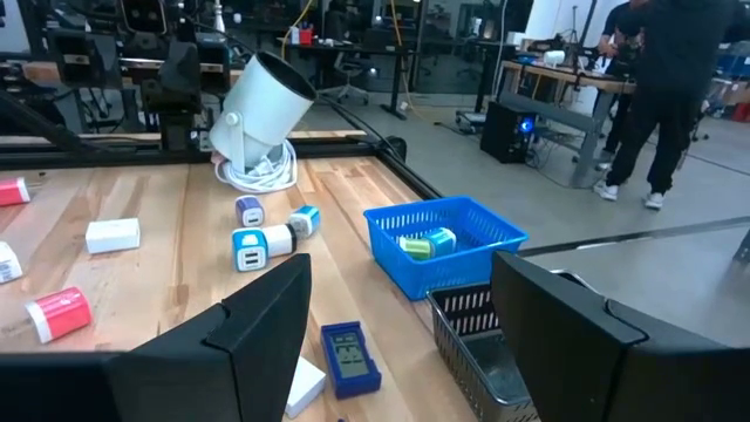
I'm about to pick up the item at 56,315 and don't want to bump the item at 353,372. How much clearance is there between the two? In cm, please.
19.3
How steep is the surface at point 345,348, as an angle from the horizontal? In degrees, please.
6
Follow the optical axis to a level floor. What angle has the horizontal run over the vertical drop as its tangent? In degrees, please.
62
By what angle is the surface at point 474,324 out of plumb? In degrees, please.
15
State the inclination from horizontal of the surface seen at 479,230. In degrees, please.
80
